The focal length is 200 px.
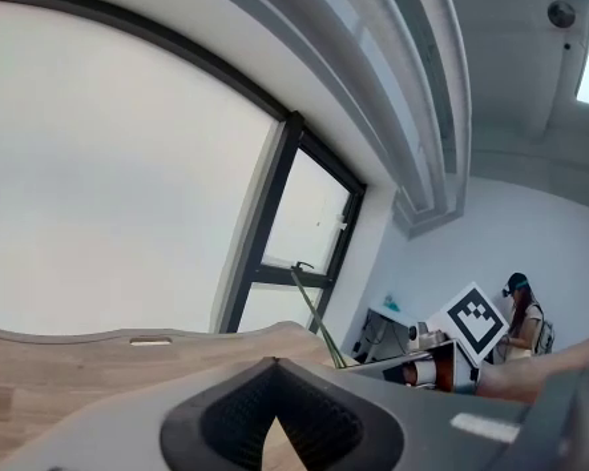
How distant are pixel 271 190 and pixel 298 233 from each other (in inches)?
16.44

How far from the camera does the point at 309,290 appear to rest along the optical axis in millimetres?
1573

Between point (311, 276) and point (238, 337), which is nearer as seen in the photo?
point (238, 337)

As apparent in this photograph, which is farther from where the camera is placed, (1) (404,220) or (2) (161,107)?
(1) (404,220)

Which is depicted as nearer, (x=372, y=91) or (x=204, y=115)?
(x=204, y=115)

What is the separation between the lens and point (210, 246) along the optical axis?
0.926 metres

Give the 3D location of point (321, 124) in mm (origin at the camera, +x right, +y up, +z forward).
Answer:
(154, 620, 1073)

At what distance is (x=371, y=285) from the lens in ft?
5.351

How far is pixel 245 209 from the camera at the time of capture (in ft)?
3.375

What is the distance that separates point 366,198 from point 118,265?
174.5cm

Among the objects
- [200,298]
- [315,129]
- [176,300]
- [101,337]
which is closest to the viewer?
[101,337]

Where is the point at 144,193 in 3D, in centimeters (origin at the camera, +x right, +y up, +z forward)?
(-58.2, 18.2, 66.5)

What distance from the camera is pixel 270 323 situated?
4.332ft

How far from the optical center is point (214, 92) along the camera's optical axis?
0.789 m

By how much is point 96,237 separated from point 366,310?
6.506 ft

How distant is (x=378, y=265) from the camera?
1624 millimetres

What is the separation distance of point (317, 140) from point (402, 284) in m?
1.853

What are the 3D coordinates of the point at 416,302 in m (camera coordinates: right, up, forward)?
(1.389, -0.714, 2.019)

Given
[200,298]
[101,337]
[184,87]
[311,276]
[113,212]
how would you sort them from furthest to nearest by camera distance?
[311,276] → [200,298] → [184,87] → [113,212] → [101,337]

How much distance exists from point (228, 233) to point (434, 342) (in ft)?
3.127

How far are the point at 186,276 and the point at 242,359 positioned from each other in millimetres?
533

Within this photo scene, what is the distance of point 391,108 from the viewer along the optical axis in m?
1.041

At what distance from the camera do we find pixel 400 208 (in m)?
1.795
